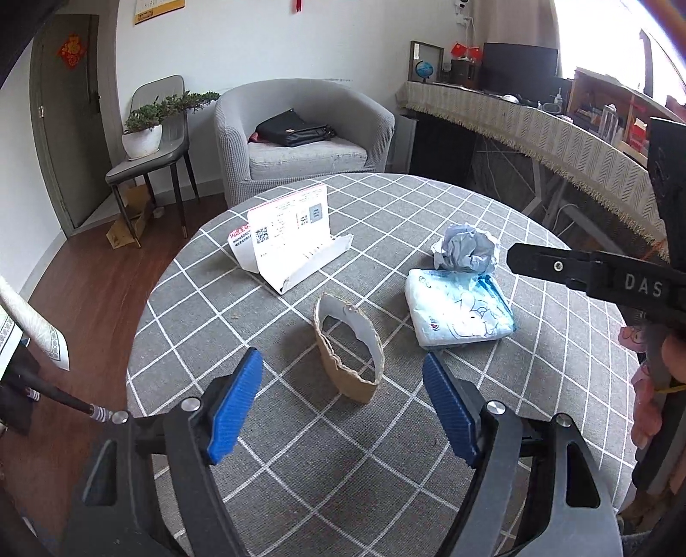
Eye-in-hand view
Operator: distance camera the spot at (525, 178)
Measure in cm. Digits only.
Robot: 108.1
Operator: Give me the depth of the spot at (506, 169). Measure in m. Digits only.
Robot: 1.201
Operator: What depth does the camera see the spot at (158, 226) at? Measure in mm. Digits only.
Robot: 1214
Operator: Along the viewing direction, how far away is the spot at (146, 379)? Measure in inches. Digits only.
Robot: 4.9
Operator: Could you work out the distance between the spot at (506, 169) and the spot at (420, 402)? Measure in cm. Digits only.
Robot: 158.1
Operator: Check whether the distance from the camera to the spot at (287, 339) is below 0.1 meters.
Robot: Nope.
